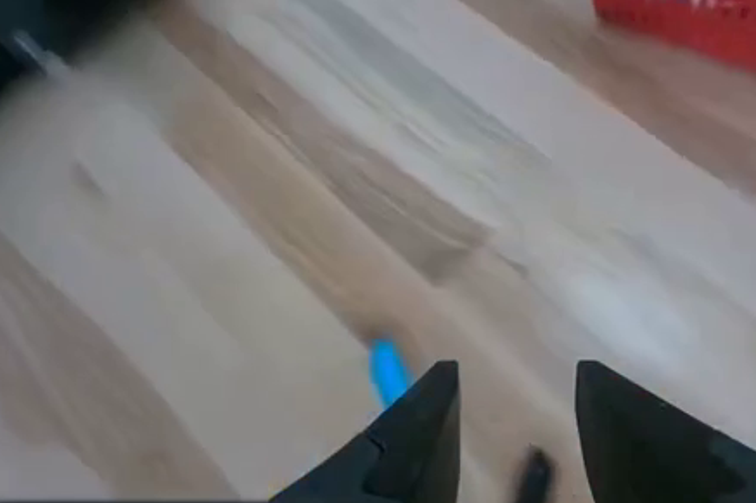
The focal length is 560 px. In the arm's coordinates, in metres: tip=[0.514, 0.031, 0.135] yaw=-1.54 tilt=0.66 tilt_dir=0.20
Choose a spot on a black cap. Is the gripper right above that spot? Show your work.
Black cap: at (528, 484)
Spot straight below the gripper: (529, 417)
Gap right in the picture: about -0.001 m
Gap up in the picture: about -0.028 m
Picture right, in the arm's axes = (cos(yaw), sin(yaw)) = (cos(-1.54), sin(-1.54)) = (0.031, -1.000)
Picture up, in the arm's axes = (-sin(yaw), cos(yaw)) = (1.000, 0.031)
Move = gap right * picture right + gap up * picture up = -0.001 * (0.031, -1.000) + (-0.028) * (1.000, 0.031) = (-0.028, 0.000) m
Target = tip + move = (0.514, 0.031) + (-0.028, 0.000) = (0.486, 0.031) m
Distance to move = sqrt((-0.028)^2 + 0.000^2) = 0.028 m
Lined up (within 0.02 m)? 0.028 >= 0.02, so no
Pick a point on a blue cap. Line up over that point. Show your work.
Blue cap: at (390, 375)
Spot straight below the gripper: (529, 417)
Gap right in the picture: about -0.062 m
Gap up in the picture: about 0.018 m
Picture right, in the arm's axes = (cos(yaw), sin(yaw)) = (cos(-1.54), sin(-1.54)) = (0.031, -1.000)
Picture up, in the arm's axes = (-sin(yaw), cos(yaw)) = (1.000, 0.031)
Move = gap right * picture right + gap up * picture up = -0.062 * (0.031, -1.000) + 0.018 * (1.000, 0.031) = (0.016, 0.063) m
Target = tip + move = (0.514, 0.031) + (0.016, 0.063) = (0.530, 0.094) m
Distance to move = sqrt(0.016^2 + 0.063^2) = 0.065 m
Lined up already (within 0.02 m)? 0.065 >= 0.02, so no
